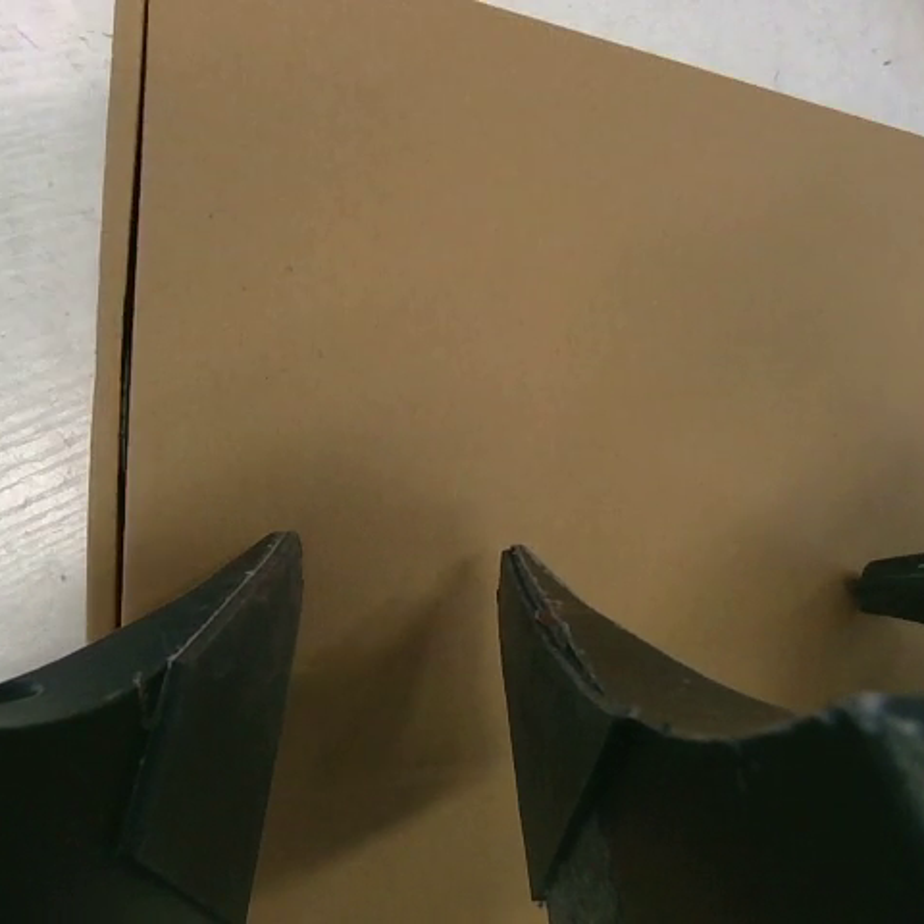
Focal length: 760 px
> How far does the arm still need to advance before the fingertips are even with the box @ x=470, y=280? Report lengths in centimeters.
approximately 6.7cm
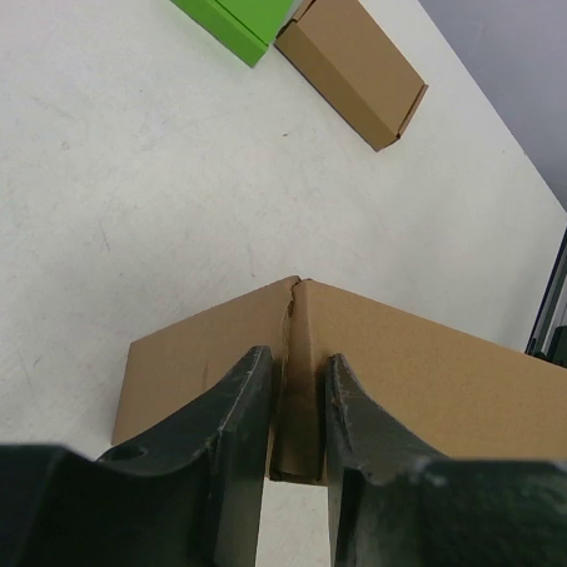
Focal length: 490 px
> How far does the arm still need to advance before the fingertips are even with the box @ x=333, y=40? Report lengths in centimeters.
approximately 34.2cm
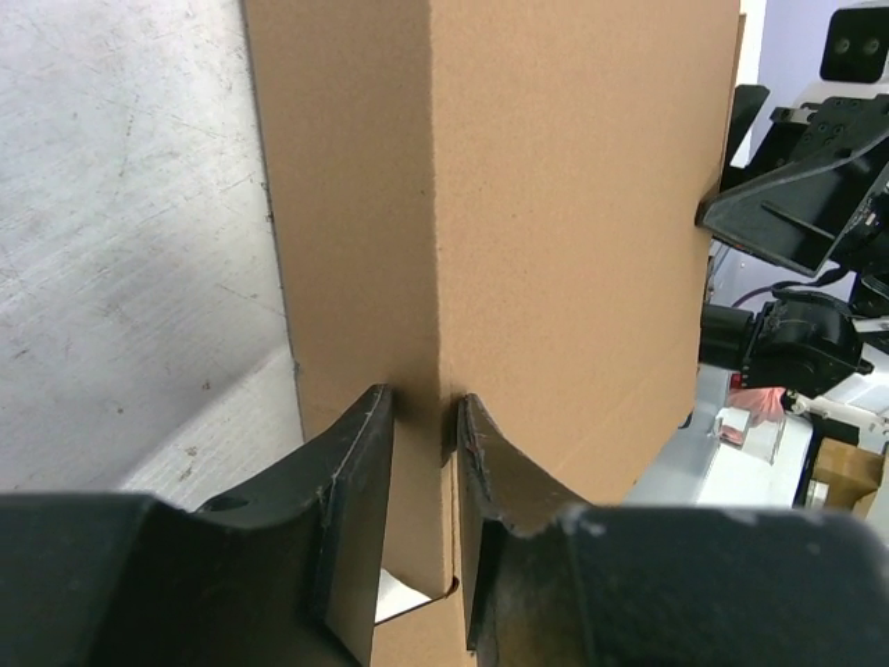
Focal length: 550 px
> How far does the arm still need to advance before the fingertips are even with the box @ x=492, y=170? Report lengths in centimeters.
approximately 4.9cm
